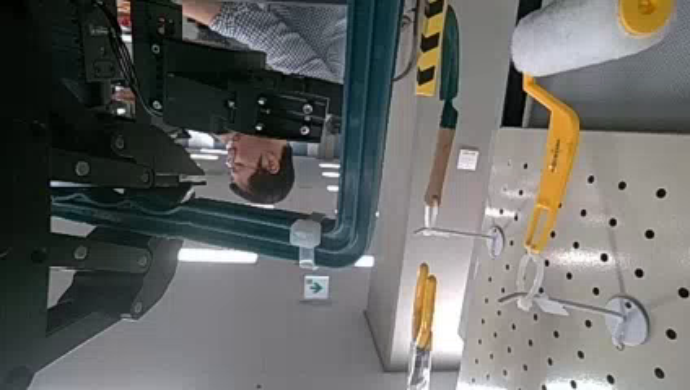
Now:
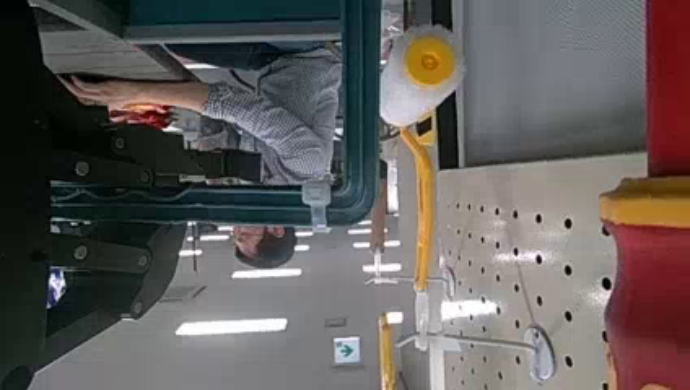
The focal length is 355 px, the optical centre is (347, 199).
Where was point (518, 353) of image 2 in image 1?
[590, 317]
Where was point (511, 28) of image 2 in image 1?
out of view
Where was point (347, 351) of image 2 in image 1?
[316, 288]
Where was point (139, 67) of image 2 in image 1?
out of view
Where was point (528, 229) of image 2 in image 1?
[639, 203]
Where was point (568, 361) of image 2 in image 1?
[671, 334]
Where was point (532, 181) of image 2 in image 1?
[660, 154]
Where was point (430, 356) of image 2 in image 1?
[398, 300]
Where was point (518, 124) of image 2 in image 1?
[625, 90]
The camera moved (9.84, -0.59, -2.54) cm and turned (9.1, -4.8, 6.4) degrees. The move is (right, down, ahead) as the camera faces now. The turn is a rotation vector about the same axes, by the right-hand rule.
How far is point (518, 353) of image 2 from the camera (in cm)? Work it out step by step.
Match in image 1: (590, 317)
Lens distortion: small
Corrected for the turn = (590, 317) rotated by (-9.1, 4.8, -6.4) degrees = (672, 360)
Parallax in x = 672 - 518 = 154 px
Pixels from centre = 672 - 347 = 325 px
Depth = (focal length * move right - pixels from centre * move ahead) / parallax = (355 * 9.84 - 325 * (-2.54)) / 154 = (3493.2 - (-825.5)) / 154 = 4318.7 / 154 = 28.0 cm
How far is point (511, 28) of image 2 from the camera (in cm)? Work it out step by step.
Match in image 1: out of view, so can't triangulate
Depth by eye: about 32.0 cm
